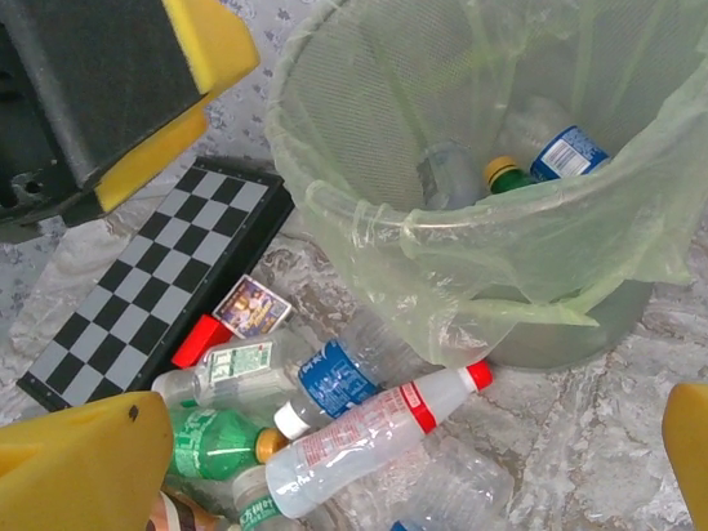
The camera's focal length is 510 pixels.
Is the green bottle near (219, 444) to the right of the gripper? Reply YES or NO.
NO.
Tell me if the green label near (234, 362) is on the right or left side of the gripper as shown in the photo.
Left.
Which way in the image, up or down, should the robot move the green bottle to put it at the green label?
Up.
